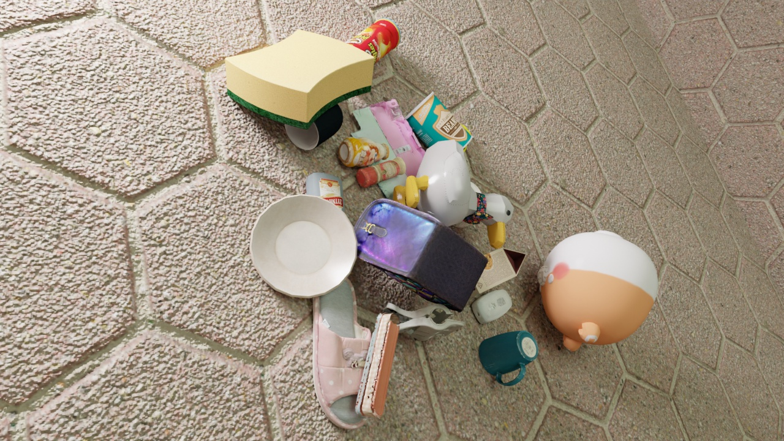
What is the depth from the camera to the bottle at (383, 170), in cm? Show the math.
Edge pixels: (356, 180), (405, 164)
Real span parallel to the image plane: about 11.0 cm
Span in pixels = sqrt((405 - 356)^2 + (180 - 164)^2) = 52 px
Focal length: about 560 px
Depth = focal length * real span / span in pixels = 560 * 11.0 / 52 = 118.5 cm
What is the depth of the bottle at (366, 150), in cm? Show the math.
Edge pixels: (337, 152), (389, 152)
Real span parallel to the image plane: about 11.1 cm
Span in pixels = 389 - 337 = 52 px
Depth = focal length * real span / span in pixels = 560 * 11.1 / 52 = 119.5 cm
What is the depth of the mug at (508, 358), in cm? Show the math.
Edge pixels: (478, 354), (538, 354)
Real span parallel to the image plane: about 12.4 cm
Span in pixels = 538 - 478 = 60 px
Depth = focal length * real span / span in pixels = 560 * 12.4 / 60 = 115.7 cm
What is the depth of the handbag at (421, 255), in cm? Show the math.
Edge pixels: (360, 216), (475, 288)
Real span parallel to the image plane: about 25.8 cm
Span in pixels = sqrt((475 - 360)^2 + (288 - 216)^2) = 136 px
Depth = focal length * real span / span in pixels = 560 * 25.8 / 136 = 106.2 cm
